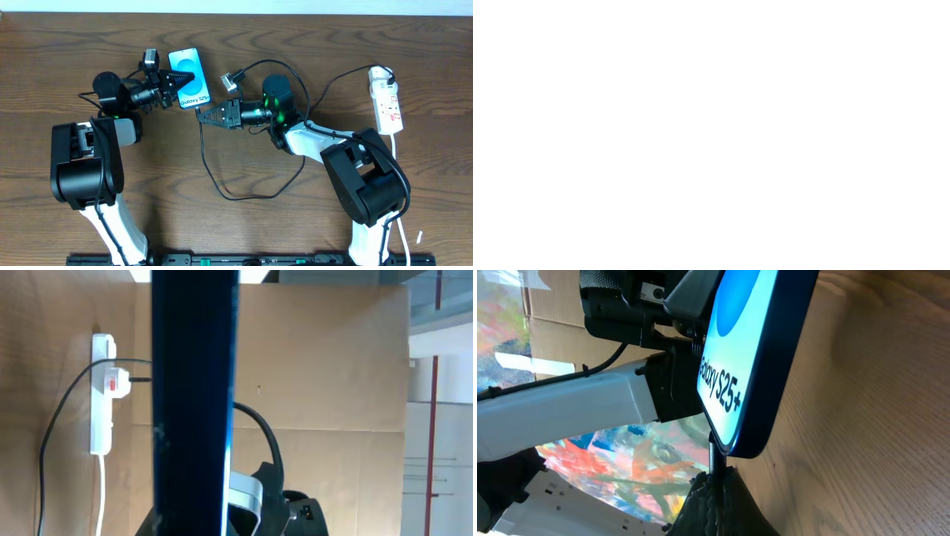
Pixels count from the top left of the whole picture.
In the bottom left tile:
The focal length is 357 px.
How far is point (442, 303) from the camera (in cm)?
282.5
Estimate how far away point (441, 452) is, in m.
2.946
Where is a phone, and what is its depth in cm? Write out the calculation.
Position in the image: (193, 388)
Edges: (153, 397), (232, 397)
Span in the image = 232 - 153 = 79 px
True span ≈ 1.2 cm
Distance = focal length · true span / span in the image = 357 · 1.2 / 79 = 5.4 cm
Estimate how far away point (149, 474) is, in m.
1.040
